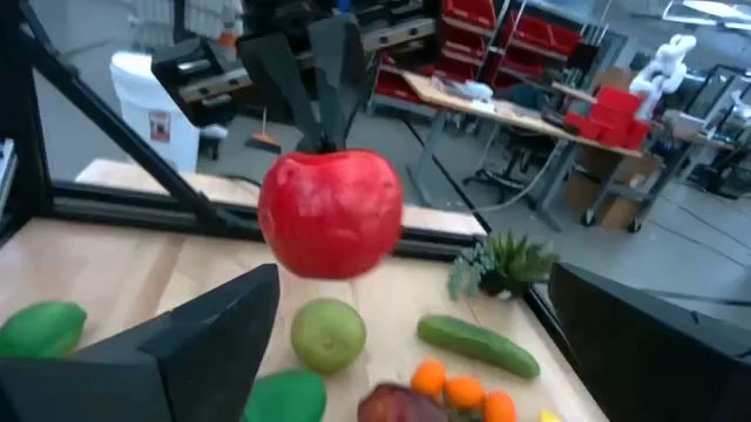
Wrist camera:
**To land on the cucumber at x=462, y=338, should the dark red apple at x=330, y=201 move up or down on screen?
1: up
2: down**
2

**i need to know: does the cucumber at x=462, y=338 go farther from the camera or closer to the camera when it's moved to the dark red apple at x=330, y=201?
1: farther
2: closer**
2

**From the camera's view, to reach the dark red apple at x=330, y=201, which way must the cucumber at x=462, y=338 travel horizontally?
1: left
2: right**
1

